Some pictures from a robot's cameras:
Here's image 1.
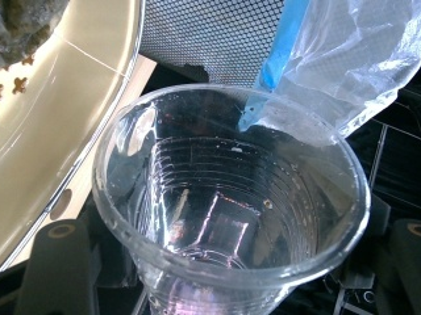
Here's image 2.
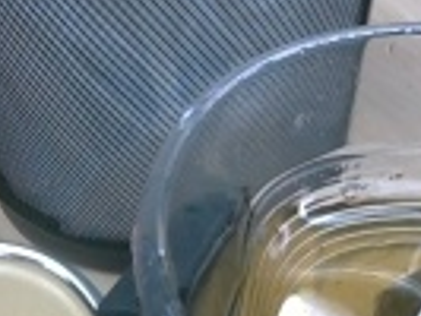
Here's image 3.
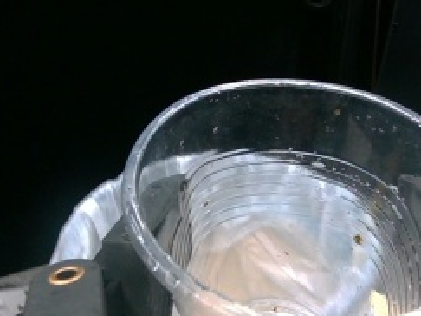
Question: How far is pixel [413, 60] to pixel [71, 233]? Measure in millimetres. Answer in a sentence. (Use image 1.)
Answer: The distance separating pixel [413, 60] and pixel [71, 233] is roughly 202 mm.

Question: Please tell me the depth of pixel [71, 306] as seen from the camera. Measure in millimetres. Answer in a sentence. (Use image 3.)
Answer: From where the picture was taken, pixel [71, 306] is about 64 mm away.

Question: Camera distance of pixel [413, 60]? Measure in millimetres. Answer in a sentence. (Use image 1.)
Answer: The estimated depth of pixel [413, 60] from the camera is 174 mm.

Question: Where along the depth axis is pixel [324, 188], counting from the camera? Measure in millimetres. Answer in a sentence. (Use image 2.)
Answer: The distance between the camera and pixel [324, 188] comes out to 128 mm.

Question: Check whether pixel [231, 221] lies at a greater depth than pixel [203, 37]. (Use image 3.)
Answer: No.

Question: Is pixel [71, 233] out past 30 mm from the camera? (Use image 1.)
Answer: Yes.

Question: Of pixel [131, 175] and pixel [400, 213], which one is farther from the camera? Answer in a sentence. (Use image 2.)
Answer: Seen from the camera, of pixel [400, 213] and pixel [131, 175] the further one is pixel [131, 175].

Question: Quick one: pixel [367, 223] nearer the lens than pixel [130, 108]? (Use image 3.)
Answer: Yes.

